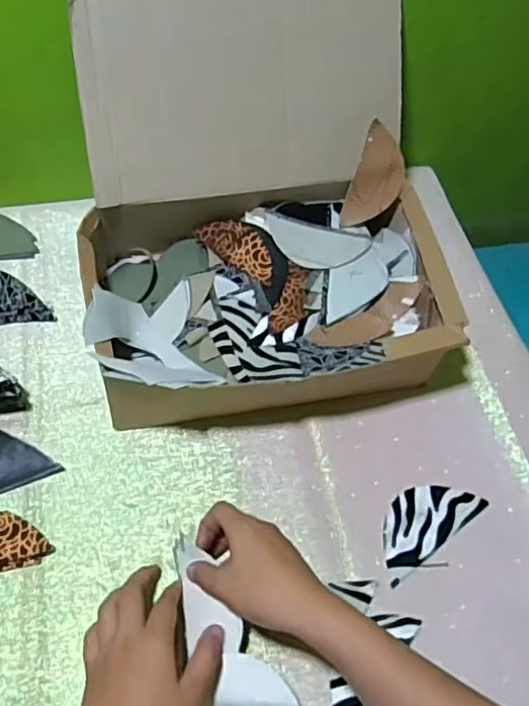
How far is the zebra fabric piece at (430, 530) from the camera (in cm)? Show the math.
Endpoints: (474, 493), (390, 586)
Physical size ≈ 11.0 cm
Apparent size = √((474 - 390)² + (586 - 493)²) = 125 px
Focal length ≈ 600 px
Distance = focal length × physical size / apparent size = 600 × 11.0 / 125 = 52.8 cm
